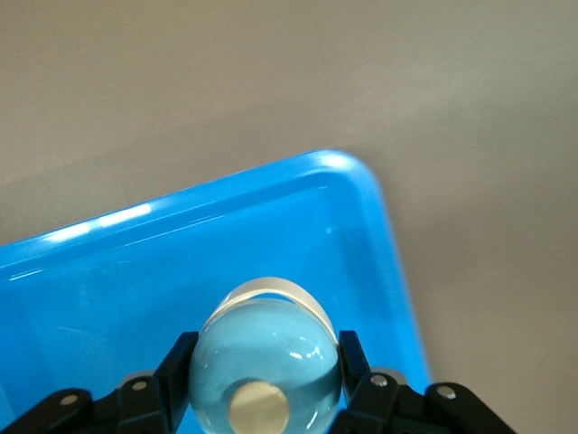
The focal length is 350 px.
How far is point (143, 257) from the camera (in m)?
0.26
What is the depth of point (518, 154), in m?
0.25
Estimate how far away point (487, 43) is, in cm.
24.5
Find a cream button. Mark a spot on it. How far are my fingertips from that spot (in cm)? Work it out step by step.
Where the fingertips would meet: at (267, 345), depth ≈ 16.4 cm
Cream button: at (259, 410), depth ≈ 11.5 cm
Ahead = object depth − fingertip depth = 11.5 − 16.4 = -4.9 cm
Right of the fingertips ≈ 0.0 cm
Down from the fingertips ≈ 0.4 cm
Total distance = √(ahead² + right² + down²) = √((-4.9)² + 0.0² + 0.4²) = 4.9 cm
